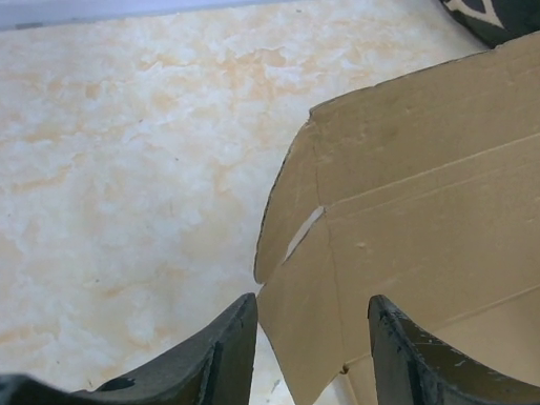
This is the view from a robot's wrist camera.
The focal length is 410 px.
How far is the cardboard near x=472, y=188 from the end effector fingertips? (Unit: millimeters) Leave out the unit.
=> 125
